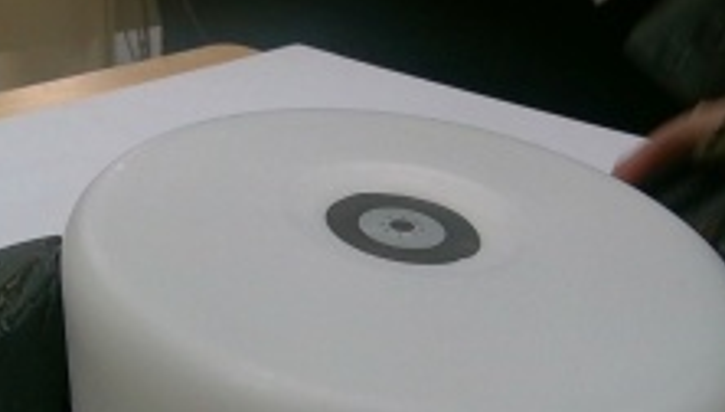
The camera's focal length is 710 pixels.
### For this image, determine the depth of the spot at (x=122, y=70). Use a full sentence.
The spot at (x=122, y=70) lies at roughly 58.3 centimeters from the camera.

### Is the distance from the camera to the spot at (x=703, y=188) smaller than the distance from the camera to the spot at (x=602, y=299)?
No

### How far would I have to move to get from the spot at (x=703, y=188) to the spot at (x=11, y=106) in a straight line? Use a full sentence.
Measured point to point, the spot at (x=703, y=188) and the spot at (x=11, y=106) are 45.1 centimeters apart.

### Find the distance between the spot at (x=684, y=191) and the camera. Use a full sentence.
The distance between the camera and the spot at (x=684, y=191) comes out to 17.9 centimeters.

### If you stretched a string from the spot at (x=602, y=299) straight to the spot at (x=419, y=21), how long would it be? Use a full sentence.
A string stretched from the spot at (x=602, y=299) to the spot at (x=419, y=21) would measure 104.9 centimeters.

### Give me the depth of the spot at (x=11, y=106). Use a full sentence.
Measured from the camera, the spot at (x=11, y=106) is 48.0 centimeters away.

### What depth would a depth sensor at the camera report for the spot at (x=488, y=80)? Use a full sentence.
The camera is separated from the spot at (x=488, y=80) by 102.2 centimeters.

